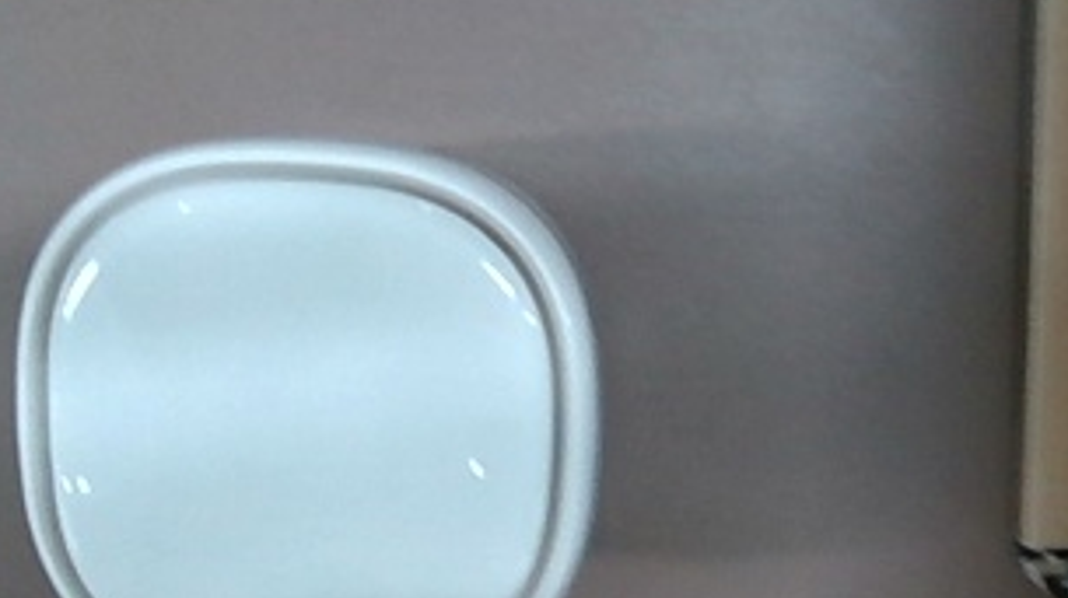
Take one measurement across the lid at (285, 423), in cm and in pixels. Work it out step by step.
True size ~ 12.9 cm
Endpoints: (19, 423), (593, 423)
Size in the image = 593 - 19 = 574 px
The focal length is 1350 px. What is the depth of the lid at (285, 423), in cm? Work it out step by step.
Depth = focal length * true size / size in the image = 1350 * 12.9 / 574 = 30.3 cm
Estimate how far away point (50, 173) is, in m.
0.43
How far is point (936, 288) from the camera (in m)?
0.44
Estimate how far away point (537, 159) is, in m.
0.43
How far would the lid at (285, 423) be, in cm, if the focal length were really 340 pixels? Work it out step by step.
Depth = focal length * true size / size in the image = 340 * 12.9 / 574 = 7.6 cm
